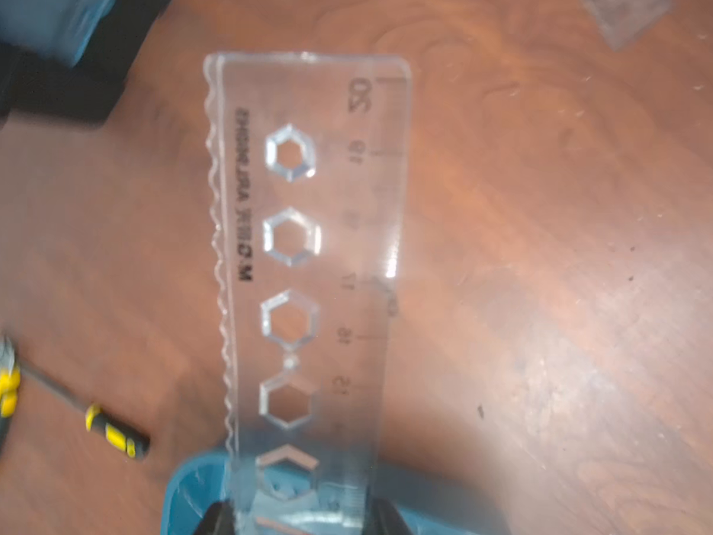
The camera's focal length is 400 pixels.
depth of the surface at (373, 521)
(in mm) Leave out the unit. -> 84
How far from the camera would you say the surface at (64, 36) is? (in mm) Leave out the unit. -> 194
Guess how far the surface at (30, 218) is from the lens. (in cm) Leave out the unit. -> 32.1
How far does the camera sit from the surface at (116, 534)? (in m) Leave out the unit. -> 0.354
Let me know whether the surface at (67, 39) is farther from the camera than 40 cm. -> no
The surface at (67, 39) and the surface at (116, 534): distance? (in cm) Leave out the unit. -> 40.1
